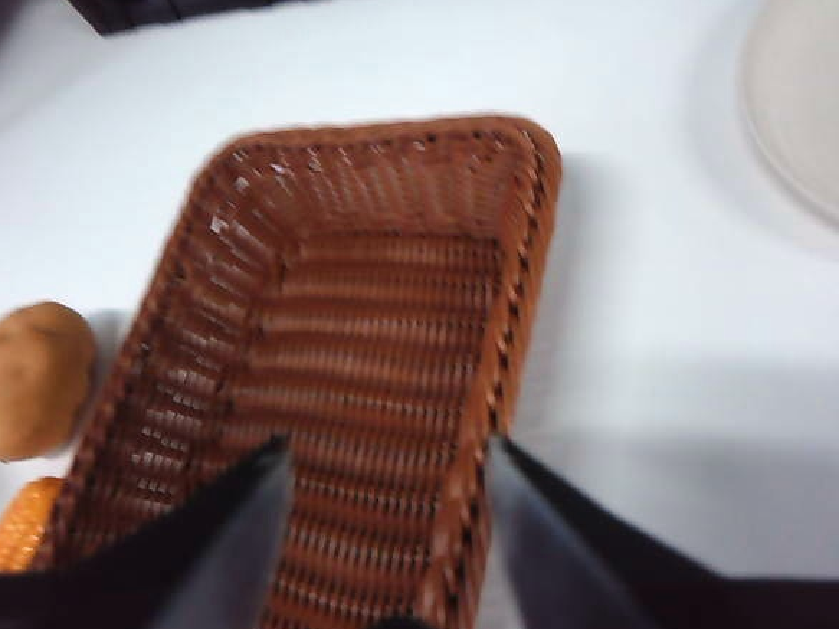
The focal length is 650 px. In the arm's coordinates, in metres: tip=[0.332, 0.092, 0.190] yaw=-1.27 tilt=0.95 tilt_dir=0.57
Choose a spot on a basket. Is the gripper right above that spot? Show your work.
Basket: pixel (351, 372)
Spot straight below the gripper: (524, 580)
Error right in the picture ~ -0.076 m
Error up in the picture ~ 0.101 m
Picture right, in the arm's axes = (cos(yaw), sin(yaw)) = (cos(-1.27), sin(-1.27)) = (0.296, -0.955)
Picture up, in the arm's axes = (-sin(yaw), cos(yaw)) = (0.955, 0.296)
Move = error right * picture right + error up * picture up = -0.076 * (0.296, -0.955) + 0.101 * (0.955, 0.296) = (0.074, 0.102) m
Target = tip + move = (0.332, 0.092) + (0.074, 0.102) = (0.406, 0.194) m
Distance to move = sqrt(0.074**2 + 0.102**2) = 0.126 m
Lined up (within 0.02 m)? 0.126 >= 0.02, so no
